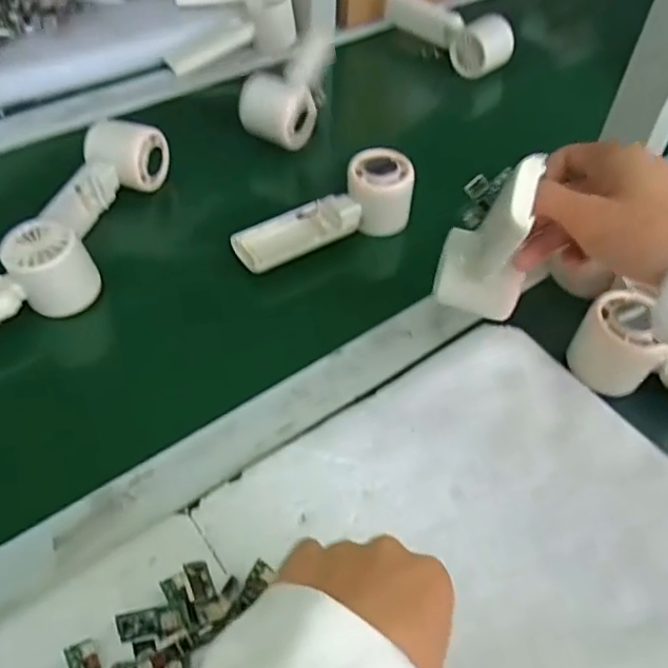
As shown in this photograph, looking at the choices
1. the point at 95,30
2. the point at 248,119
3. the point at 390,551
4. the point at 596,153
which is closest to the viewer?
the point at 390,551

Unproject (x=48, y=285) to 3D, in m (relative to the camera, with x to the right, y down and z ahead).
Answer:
(-0.208, -0.036, 0.459)

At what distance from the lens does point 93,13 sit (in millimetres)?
708

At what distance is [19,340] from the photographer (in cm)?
48.6

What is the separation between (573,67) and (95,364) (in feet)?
3.067

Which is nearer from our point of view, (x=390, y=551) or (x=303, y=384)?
(x=390, y=551)

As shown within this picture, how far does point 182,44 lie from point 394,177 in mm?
357

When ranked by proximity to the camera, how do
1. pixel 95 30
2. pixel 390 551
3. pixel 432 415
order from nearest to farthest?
pixel 390 551 < pixel 432 415 < pixel 95 30

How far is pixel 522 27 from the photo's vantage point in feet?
3.421

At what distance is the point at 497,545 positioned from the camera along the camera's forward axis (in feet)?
1.200

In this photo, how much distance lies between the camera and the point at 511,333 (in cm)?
46.6

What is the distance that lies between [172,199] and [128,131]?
84 millimetres

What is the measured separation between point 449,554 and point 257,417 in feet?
0.505

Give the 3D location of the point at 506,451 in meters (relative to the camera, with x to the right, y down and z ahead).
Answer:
(0.110, 0.075, 0.401)

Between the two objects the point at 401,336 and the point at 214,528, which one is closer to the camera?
the point at 214,528

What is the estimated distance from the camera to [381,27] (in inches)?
31.62

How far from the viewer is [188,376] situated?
0.607 metres

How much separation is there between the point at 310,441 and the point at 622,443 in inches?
8.16

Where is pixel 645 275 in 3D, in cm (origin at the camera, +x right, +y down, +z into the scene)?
(15.9, -3.0, 32.2)

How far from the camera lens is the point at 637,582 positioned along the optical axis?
36.2 cm

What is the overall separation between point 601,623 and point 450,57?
2.092ft

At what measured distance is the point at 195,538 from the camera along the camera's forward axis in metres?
0.362

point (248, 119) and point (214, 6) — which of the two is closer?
point (248, 119)
